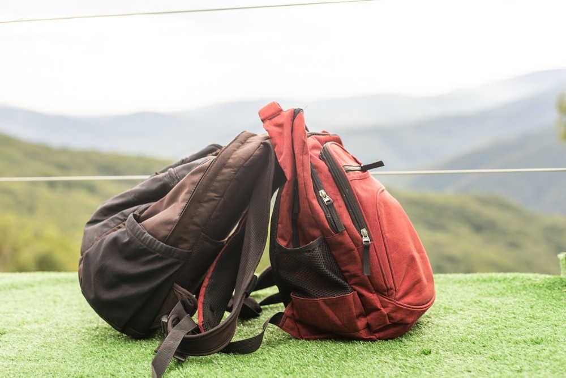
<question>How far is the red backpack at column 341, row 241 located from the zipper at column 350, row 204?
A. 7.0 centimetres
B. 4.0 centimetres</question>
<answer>A</answer>
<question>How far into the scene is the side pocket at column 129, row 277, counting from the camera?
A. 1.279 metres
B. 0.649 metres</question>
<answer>A</answer>
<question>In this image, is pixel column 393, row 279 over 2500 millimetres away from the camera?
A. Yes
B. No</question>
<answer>B</answer>
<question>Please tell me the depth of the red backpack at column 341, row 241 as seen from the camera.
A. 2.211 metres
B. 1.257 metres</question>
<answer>B</answer>
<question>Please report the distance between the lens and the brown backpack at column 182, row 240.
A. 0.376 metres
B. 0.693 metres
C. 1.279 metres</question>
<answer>C</answer>
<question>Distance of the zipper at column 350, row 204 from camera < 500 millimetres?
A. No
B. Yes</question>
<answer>A</answer>
